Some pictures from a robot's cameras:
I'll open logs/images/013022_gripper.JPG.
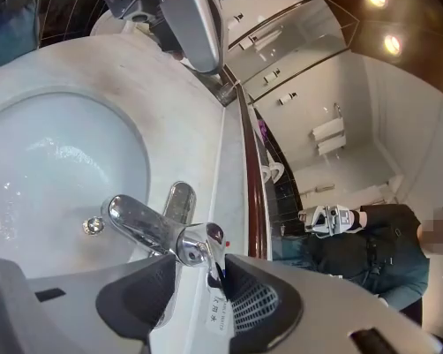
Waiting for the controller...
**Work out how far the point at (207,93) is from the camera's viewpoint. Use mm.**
660 millimeters.

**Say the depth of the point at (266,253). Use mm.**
193 millimeters.

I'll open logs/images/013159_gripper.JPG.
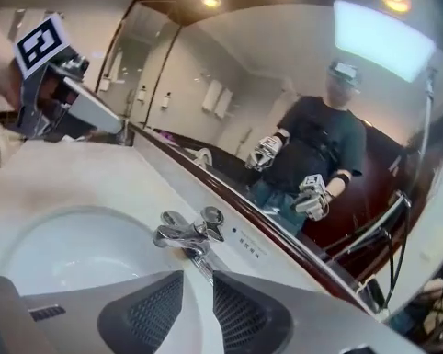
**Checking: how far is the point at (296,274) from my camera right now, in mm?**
234 millimeters.

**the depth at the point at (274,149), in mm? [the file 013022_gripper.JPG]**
1616 millimeters.

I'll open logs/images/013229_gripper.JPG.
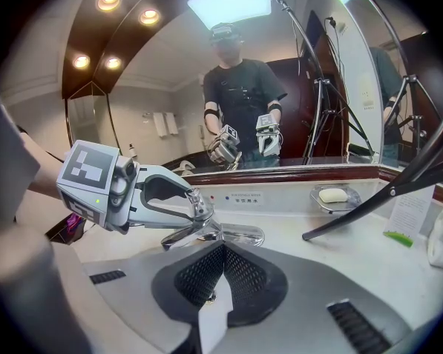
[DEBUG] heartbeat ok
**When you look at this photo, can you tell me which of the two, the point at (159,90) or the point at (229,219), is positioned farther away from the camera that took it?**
The point at (159,90).

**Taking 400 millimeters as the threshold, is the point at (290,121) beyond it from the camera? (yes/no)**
Yes.

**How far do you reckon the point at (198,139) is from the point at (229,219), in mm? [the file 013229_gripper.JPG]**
1842 millimeters.

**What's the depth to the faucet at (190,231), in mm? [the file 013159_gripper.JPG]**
232 millimeters.

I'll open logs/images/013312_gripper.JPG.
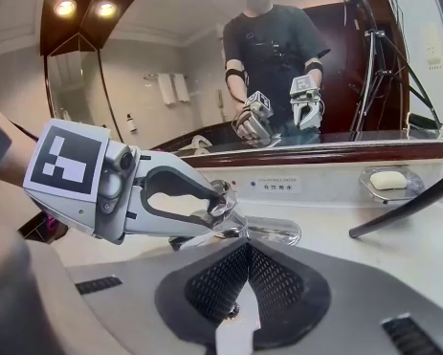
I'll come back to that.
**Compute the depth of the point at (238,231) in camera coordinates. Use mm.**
268 millimeters.

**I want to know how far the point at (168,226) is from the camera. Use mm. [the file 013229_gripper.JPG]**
147 millimeters.

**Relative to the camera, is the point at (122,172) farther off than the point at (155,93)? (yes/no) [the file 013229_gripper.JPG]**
No.

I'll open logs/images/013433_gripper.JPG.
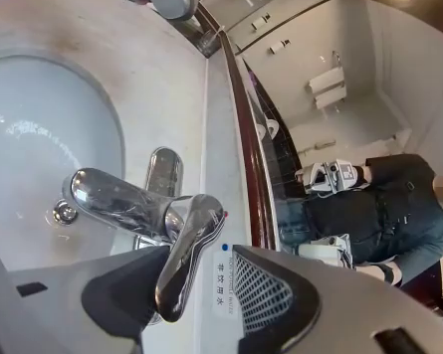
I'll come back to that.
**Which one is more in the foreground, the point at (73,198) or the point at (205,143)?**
The point at (73,198).

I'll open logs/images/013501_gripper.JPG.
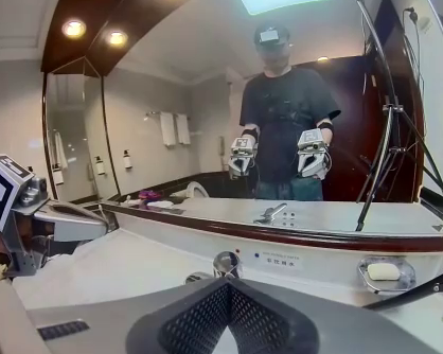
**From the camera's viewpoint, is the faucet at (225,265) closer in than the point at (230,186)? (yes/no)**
Yes.

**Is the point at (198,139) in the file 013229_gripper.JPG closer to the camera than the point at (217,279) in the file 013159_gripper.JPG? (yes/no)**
No.

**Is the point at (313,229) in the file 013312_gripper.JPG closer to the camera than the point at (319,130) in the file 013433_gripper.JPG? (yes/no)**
Yes.

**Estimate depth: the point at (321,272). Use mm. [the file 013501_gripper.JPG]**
266 millimeters.

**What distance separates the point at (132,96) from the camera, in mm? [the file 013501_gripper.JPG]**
1475 millimeters.

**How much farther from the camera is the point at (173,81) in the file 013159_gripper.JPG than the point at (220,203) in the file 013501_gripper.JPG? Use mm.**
281 millimeters.

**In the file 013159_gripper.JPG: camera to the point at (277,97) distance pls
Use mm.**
1736 millimeters.

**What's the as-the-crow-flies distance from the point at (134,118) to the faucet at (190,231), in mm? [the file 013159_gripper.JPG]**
1444 millimeters.

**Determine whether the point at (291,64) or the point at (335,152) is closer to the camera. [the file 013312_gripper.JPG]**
The point at (335,152).

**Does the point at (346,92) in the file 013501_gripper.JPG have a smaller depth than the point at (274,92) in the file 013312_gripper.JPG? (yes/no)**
No.

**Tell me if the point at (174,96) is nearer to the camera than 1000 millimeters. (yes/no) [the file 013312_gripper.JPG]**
No.

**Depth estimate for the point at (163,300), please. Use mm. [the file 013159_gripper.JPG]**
64 millimeters.

